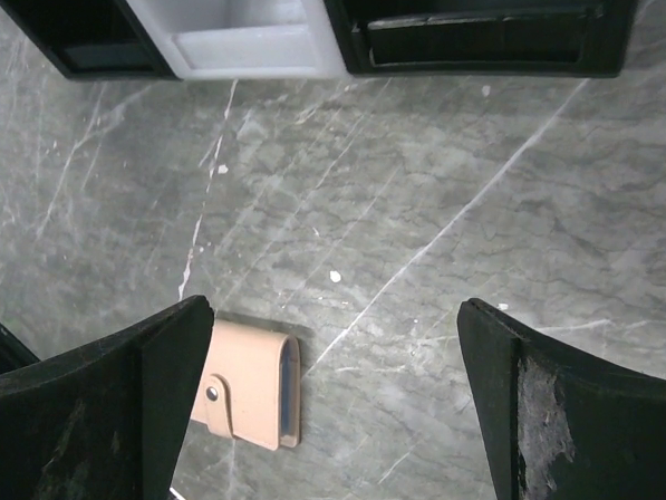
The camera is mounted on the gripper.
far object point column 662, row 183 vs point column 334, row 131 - Point column 334, row 131
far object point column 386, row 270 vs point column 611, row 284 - Point column 386, row 270
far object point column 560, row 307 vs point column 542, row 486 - Point column 560, row 307
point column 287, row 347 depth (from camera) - 270 mm
